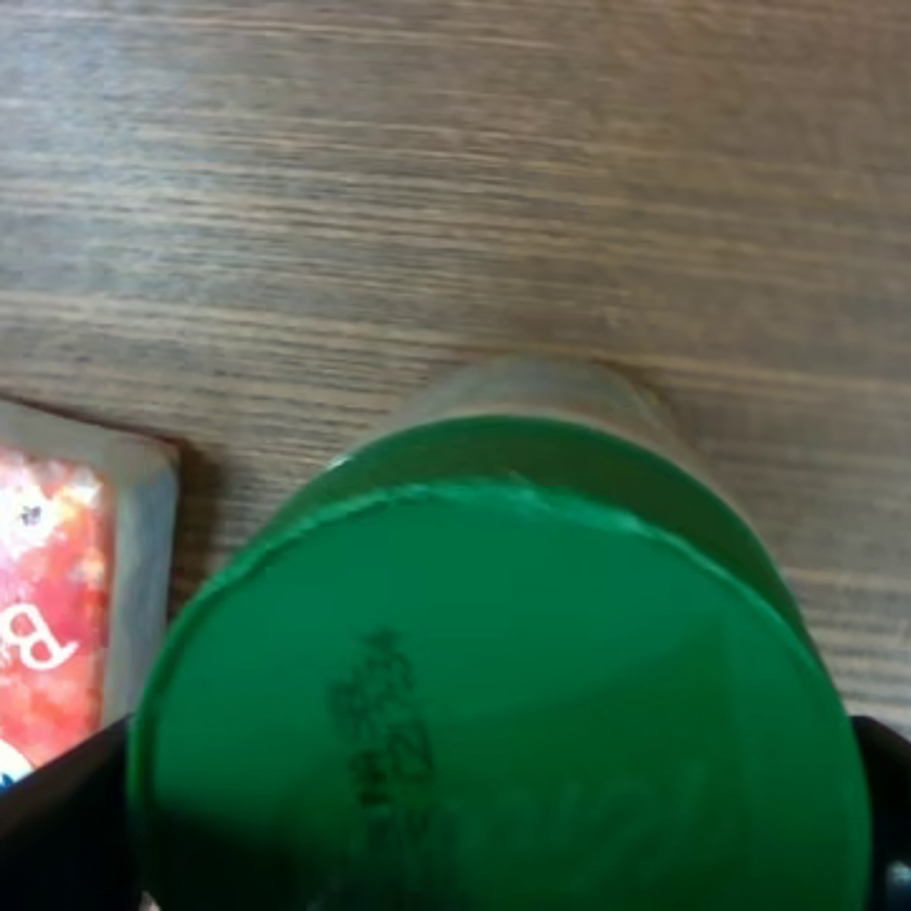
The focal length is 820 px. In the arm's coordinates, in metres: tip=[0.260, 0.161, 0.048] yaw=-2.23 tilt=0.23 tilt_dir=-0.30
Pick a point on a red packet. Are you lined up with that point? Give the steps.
Red packet: at (6, 504)
Spot straight below the gripper: (499, 754)
Gap right in the image ~ -0.082 m
Gap up in the image ~ 0.018 m
Image right, in the arm's axes = (cos(yaw), sin(yaw)) = (cos(-2.23), sin(-2.23)) = (-0.612, -0.790)
Image up, in the arm's axes = (-sin(yaw), cos(yaw)) = (0.790, -0.612)
Move = gap right * image right + gap up * image up = -0.082 * (-0.612, -0.790) + 0.018 * (0.790, -0.612) = (0.064, 0.054) m
New position = tip + move = (0.260, 0.161) + (0.064, 0.054) = (0.324, 0.215) m
Length of the move = sqrt(0.064**2 + 0.054**2) = 0.084 m
Lined up (within 0.02 m)? 0.084 >= 0.02, so no
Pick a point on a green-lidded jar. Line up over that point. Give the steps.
Green-lidded jar: at (489, 712)
Spot straight below the gripper: (499, 754)
Gap right in the image ~ 0.001 m
Gap up in the image ~ 0.018 m
Image right, in the arm's axes = (cos(yaw), sin(yaw)) = (cos(-2.23), sin(-2.23)) = (-0.612, -0.790)
Image up, in the arm's axes = (-sin(yaw), cos(yaw)) = (0.790, -0.612)
Move = gap right * image right + gap up * image up = 0.001 * (-0.612, -0.790) + 0.018 * (0.790, -0.612) = (0.014, -0.012) m
New position = tip + move = (0.260, 0.161) + (0.014, -0.012) = (0.274, 0.149) m
Length of the move = sqrt(0.014**2 + (-0.012)**2) = 0.018 m
Lined up to begin with (within 0.02 m)? 0.018 < 0.02, so yes
